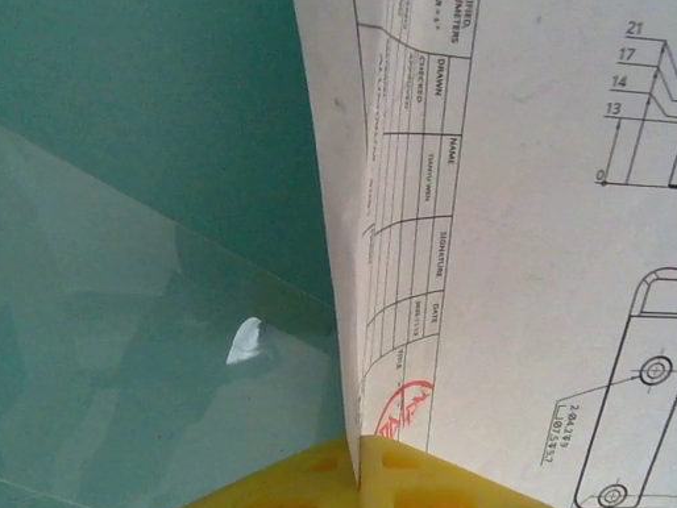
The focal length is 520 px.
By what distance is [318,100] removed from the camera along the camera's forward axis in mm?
93

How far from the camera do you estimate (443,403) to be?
0.121m

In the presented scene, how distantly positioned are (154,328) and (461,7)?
88 mm

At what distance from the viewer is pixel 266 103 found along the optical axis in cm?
9.7

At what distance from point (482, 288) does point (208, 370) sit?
64mm

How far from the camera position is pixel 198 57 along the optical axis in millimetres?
93

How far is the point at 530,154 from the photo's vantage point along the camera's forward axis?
103mm

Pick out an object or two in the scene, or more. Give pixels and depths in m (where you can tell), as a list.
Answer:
- paper (563, 219): 0.108 m
- clear pocket (90, 352)

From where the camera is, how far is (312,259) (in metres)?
0.109

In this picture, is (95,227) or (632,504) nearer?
(95,227)

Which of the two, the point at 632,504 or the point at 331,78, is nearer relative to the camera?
the point at 331,78

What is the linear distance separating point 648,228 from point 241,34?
0.301 ft

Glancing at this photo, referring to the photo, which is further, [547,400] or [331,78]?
[547,400]

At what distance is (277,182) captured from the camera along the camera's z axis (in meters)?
0.102

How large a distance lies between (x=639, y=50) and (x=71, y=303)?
0.123 metres

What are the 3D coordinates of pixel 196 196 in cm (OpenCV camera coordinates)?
(-2.8, -1.1, 10.2)

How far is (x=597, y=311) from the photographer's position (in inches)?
4.56

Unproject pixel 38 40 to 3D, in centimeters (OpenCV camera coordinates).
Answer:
(-5.1, -3.7, 9.0)
